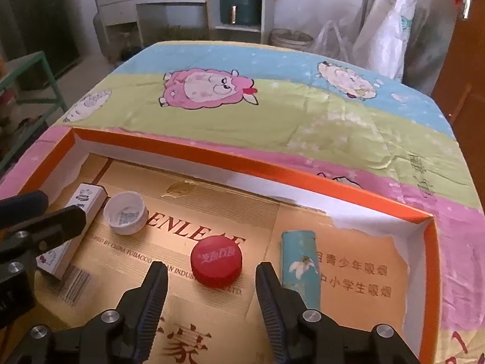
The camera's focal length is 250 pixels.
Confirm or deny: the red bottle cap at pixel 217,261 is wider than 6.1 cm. No.
